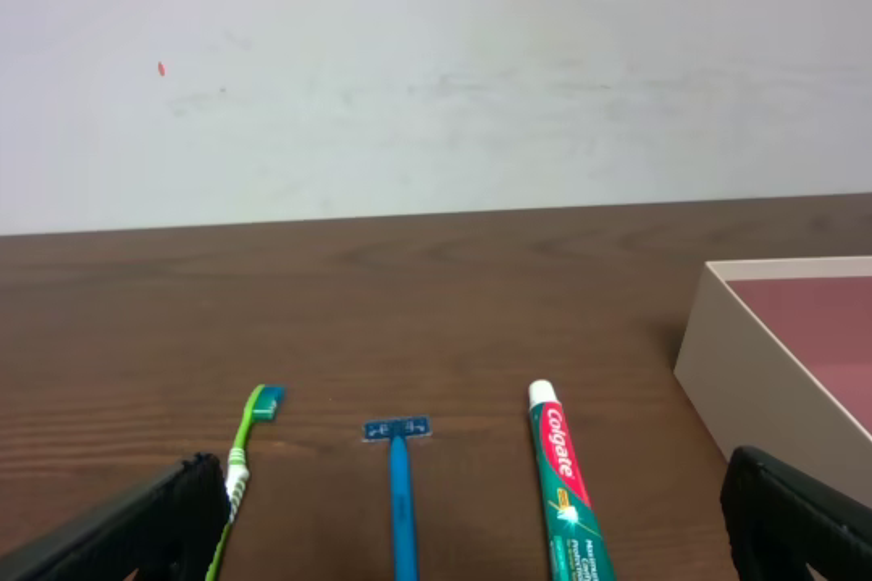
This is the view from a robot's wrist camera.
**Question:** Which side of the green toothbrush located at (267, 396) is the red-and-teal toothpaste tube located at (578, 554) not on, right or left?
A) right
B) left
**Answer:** B) left

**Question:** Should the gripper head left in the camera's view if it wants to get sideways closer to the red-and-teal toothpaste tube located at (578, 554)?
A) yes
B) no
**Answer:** B) no

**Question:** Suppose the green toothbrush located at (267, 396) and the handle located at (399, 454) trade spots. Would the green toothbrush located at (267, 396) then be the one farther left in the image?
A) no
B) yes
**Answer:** A) no

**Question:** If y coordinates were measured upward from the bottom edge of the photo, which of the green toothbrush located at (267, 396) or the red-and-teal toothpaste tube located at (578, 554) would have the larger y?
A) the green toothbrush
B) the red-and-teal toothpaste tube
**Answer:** A) the green toothbrush

